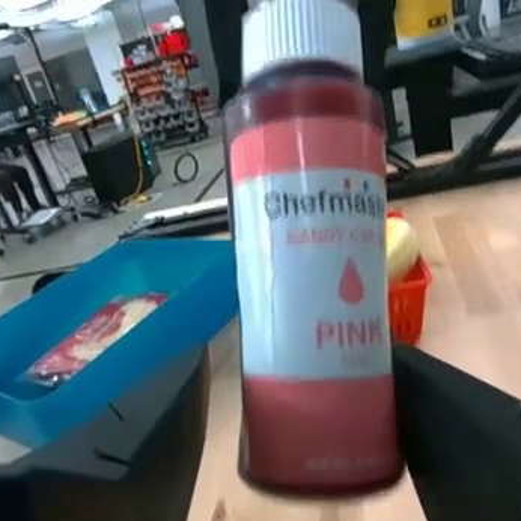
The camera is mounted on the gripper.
Right now, the white cap is 6.7 cm from the gripper tips.
The lateral correction needed for the red basket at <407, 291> is to the right.
For the jaws to point directly at the small bottle at <303, 113>, the camera frame direction is up.
